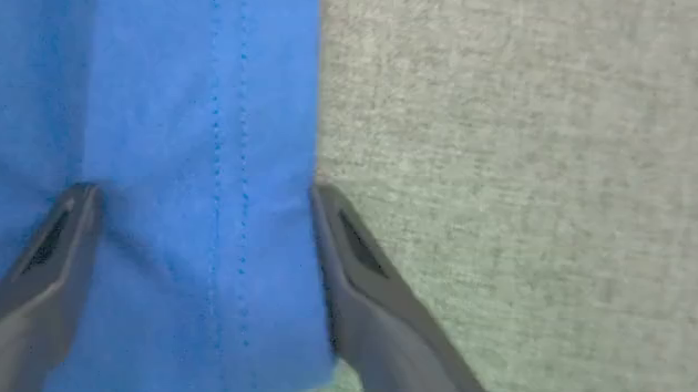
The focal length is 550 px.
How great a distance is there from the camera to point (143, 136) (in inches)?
3.50

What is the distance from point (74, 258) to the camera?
0.078 meters

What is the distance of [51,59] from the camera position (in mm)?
85

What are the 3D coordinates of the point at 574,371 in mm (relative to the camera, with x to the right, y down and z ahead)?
(40, 32, 118)

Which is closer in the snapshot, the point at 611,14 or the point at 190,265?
the point at 190,265

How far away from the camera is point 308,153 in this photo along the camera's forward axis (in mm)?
96

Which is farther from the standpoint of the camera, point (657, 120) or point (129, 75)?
point (657, 120)

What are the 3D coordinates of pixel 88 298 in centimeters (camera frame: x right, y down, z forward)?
(-4.4, 1.8, 8.9)

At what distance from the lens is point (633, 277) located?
11.9cm

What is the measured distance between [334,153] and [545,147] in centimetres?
4.0

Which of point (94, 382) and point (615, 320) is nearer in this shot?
point (94, 382)

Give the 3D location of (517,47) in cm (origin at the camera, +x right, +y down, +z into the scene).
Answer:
(3.1, -2.8, 11.1)

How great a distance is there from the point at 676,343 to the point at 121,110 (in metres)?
0.112

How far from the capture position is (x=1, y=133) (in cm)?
8.4

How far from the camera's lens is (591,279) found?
0.117 m

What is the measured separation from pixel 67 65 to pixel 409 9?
63 millimetres

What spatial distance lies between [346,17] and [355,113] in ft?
0.059

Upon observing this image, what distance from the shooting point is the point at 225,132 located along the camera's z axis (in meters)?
0.090

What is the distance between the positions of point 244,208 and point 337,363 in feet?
0.100

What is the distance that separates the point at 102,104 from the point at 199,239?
29mm

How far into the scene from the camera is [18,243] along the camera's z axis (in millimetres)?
86
